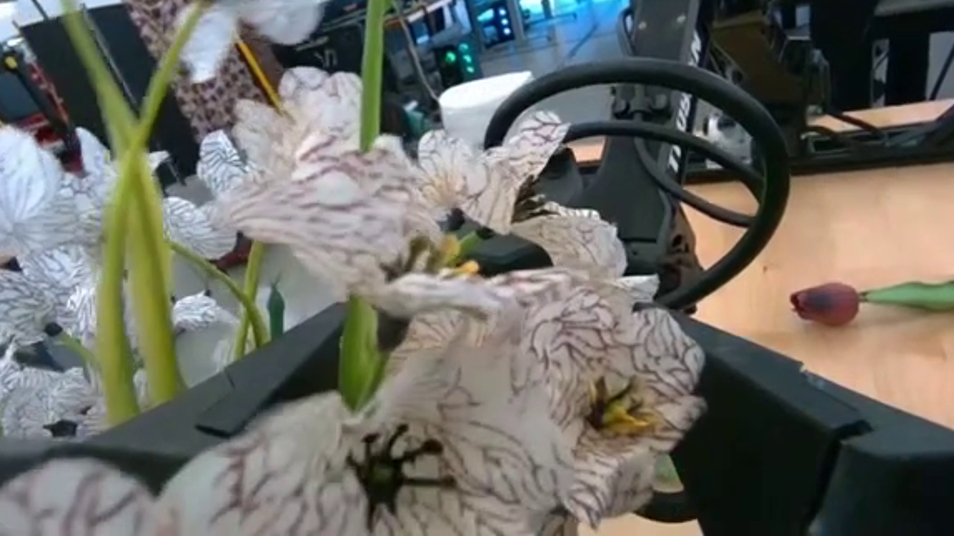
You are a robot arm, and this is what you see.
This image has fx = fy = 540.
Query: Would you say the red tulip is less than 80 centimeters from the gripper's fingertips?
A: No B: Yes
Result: B: Yes
